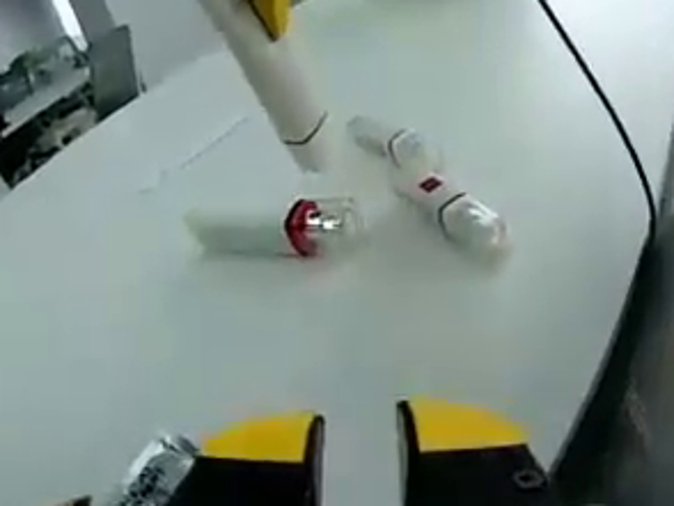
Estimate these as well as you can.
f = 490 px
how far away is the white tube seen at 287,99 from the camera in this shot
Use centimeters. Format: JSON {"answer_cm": 30.8}
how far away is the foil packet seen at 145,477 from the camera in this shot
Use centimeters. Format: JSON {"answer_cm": 27.9}
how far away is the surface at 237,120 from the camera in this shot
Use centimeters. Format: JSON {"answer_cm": 72.1}
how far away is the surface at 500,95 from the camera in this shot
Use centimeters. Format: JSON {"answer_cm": 50.4}
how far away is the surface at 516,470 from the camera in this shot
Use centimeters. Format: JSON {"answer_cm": 8.0}
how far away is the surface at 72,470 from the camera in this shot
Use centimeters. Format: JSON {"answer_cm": 30.1}
